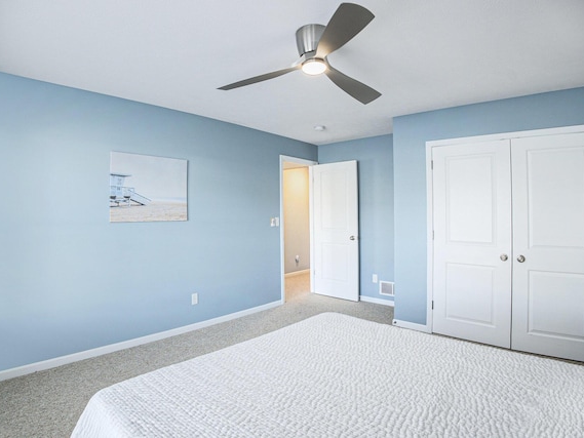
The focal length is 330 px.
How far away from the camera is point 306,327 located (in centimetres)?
206

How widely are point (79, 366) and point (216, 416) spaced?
230cm

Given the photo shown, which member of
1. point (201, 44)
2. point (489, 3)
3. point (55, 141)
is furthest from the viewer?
point (55, 141)

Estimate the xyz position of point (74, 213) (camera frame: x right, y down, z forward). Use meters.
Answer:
(-1.88, -0.04, 2.83)

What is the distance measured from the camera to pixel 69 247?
280 cm

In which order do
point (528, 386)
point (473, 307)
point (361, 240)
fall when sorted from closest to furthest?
1. point (528, 386)
2. point (473, 307)
3. point (361, 240)

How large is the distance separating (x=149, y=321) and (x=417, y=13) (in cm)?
340

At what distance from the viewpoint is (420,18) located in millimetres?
1916

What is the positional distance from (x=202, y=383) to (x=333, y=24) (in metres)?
1.68

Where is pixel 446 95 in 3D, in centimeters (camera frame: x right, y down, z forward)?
(147, -117, 317)

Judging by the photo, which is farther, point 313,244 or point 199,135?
point 313,244

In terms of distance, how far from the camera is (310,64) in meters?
1.93

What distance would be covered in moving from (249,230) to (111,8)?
2890 mm

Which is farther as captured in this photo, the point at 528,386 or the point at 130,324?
the point at 130,324

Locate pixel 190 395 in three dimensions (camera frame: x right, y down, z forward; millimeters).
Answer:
(-393, 681, 1271)

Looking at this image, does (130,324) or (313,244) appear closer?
(130,324)

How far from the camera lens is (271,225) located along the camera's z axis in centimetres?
462

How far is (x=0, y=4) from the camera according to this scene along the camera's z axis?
1.72 metres

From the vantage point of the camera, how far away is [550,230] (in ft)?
10.0

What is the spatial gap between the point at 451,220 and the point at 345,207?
5.79ft

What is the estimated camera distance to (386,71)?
8.62ft

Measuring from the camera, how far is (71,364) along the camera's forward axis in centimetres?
279

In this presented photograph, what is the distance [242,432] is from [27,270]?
251 centimetres
